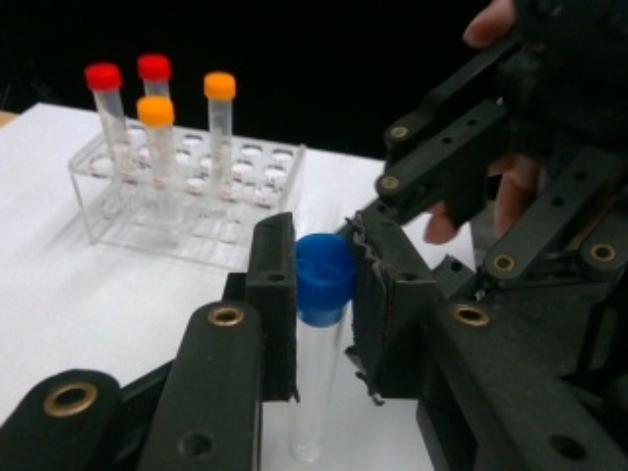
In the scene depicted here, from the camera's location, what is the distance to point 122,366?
24.9 cm

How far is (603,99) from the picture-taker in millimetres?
133

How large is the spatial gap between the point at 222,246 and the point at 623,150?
0.862ft

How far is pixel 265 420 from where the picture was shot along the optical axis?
23.5cm

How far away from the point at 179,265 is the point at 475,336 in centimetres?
28.1

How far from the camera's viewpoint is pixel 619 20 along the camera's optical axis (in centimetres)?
12.0

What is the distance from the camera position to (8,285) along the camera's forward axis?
0.929 feet

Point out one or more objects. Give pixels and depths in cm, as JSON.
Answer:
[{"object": "blue cap", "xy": [324, 281], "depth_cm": 9.6}]

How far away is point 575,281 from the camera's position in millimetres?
115

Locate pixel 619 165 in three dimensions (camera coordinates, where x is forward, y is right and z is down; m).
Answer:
(0.126, 0.085, -0.020)

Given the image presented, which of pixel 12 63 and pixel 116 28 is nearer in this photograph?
pixel 116 28

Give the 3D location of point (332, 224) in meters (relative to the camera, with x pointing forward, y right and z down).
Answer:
(0.374, 0.015, -0.009)

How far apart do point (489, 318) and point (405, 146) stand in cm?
10.1

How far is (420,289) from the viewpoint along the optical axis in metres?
0.074

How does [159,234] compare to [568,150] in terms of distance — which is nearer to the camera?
[568,150]

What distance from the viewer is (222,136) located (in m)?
0.312

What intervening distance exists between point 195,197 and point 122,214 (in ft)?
0.307

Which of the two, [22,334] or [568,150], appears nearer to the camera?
[568,150]
